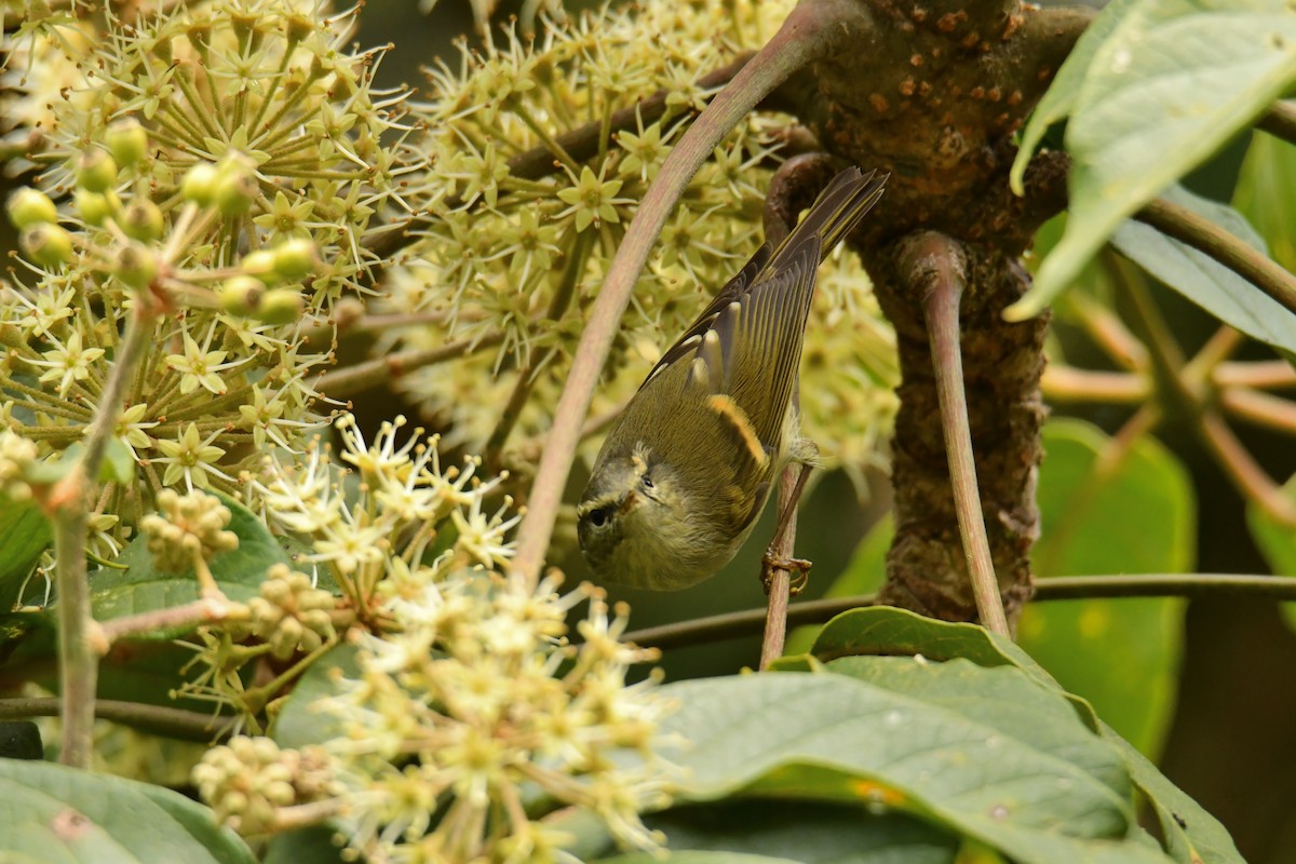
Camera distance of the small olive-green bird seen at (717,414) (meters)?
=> roughly 0.380 m
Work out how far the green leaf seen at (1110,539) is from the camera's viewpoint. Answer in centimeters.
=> roughly 46.7 cm
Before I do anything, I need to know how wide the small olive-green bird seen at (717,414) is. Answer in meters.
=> roughly 0.033 m
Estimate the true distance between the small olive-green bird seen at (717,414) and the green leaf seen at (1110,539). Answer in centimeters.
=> roughly 12.9 cm
